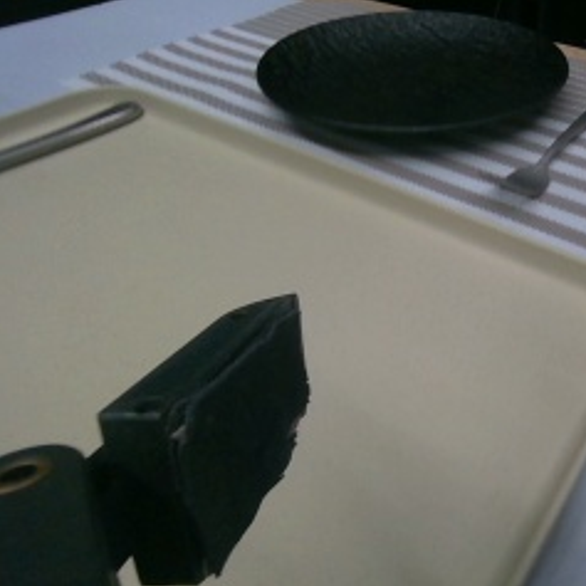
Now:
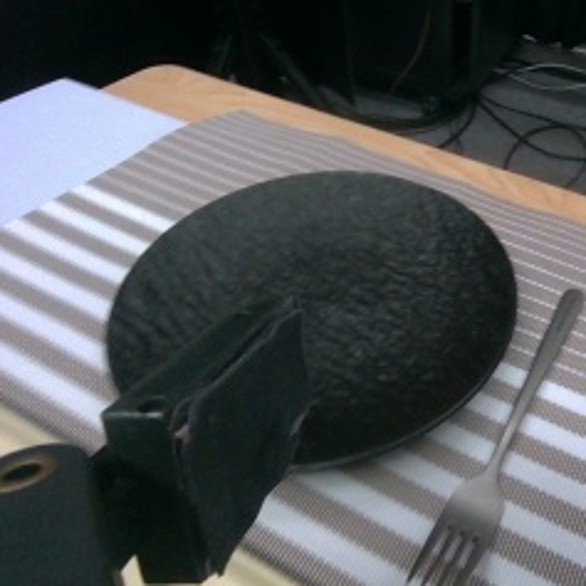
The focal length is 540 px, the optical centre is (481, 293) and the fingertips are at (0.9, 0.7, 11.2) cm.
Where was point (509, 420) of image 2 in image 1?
[553, 146]
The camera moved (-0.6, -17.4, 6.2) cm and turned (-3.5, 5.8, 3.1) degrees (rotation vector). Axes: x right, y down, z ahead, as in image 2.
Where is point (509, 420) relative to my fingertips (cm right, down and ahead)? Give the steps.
Match in image 1: (553, 146)
Lens distortion: small
Without the rotation = (553, 146) rotated by (3.5, -5.8, -3.1) degrees = (490, 109)
Shift in y = 109 - 420 = -311 px
Pixels from centre = 109 - 293 = -184 px
Depth = (focal length * move down - pixels from centre * move ahead) / shift = (540 * (-17.4) - (-184) * 6.2) / (-311) = (-9396 - (-1140.8)) / (-311) = -8255.2 / (-311) = 26.5 cm
Right of the camera = (x - centre x) * depth / focal length = (509 - 481) * 26.5 / 540 = 1.4 cm
Down from the camera = (y - centre y) * depth / focal length = (420 - 293) * 26.5 / 540 = 6.2 cm
Offset = (right, down, depth) - fingertips = (1.4, 6.2, 26.5) - (0.9, 0.7, 11.2) = (0.5, 5.5, 15.3) cm
Between the fingers? no
